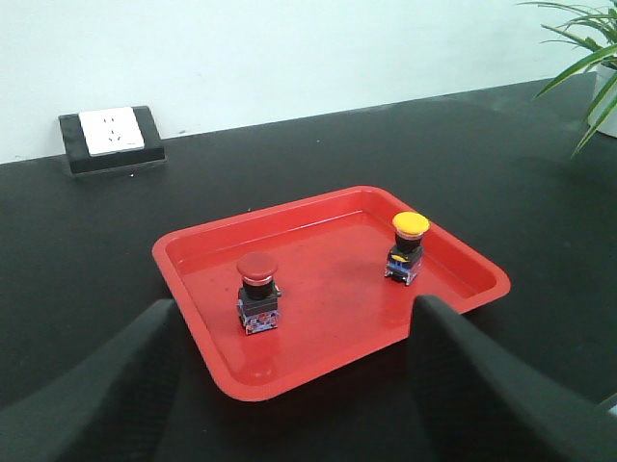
Q: Would turning the camera left swing it toward or away from the yellow cap at pixel (412, 223)? Return JSON.
A: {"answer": "away from"}
Q: Which thirds line could the yellow cap at pixel (412, 223) reach without crossing the centre of the frame: right or left? Return JSON.
A: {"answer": "right"}
